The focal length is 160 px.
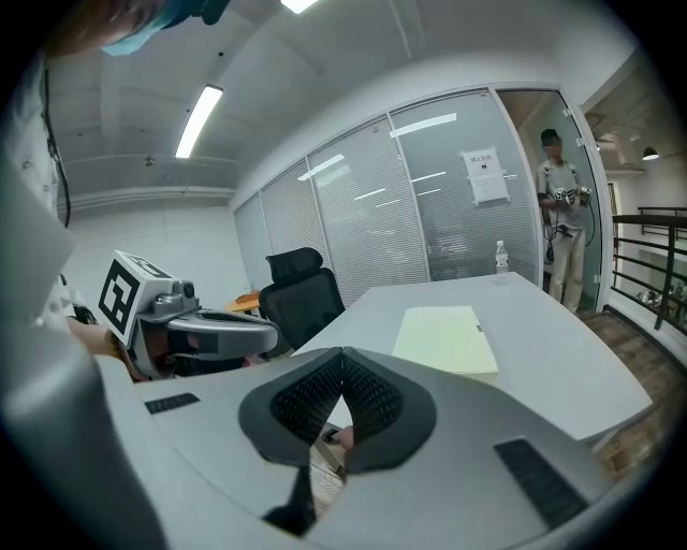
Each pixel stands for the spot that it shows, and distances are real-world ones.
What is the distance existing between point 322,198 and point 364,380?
6.451ft

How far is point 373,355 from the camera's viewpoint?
3.76 inches

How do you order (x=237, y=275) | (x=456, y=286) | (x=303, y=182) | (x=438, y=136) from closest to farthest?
1. (x=456, y=286)
2. (x=438, y=136)
3. (x=303, y=182)
4. (x=237, y=275)

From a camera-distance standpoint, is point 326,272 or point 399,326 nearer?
point 399,326

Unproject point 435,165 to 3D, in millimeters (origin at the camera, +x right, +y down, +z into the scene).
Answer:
(801, -929, 1177)

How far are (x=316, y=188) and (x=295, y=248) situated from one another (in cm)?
83.6

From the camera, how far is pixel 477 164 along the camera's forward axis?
0.991 meters

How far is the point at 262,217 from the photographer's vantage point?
2394 millimetres

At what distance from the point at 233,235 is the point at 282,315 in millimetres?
3082

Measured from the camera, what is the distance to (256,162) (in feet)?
7.286

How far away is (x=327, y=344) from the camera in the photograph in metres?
0.573

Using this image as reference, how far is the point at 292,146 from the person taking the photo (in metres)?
1.825

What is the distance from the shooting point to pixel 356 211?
1638 millimetres

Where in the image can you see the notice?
[485, 175]

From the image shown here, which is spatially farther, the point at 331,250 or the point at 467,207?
the point at 331,250

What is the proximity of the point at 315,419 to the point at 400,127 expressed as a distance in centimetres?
193.8

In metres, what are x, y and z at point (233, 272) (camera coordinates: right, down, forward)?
(-2.158, 0.019, 2.812)

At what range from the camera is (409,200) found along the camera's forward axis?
136.5cm
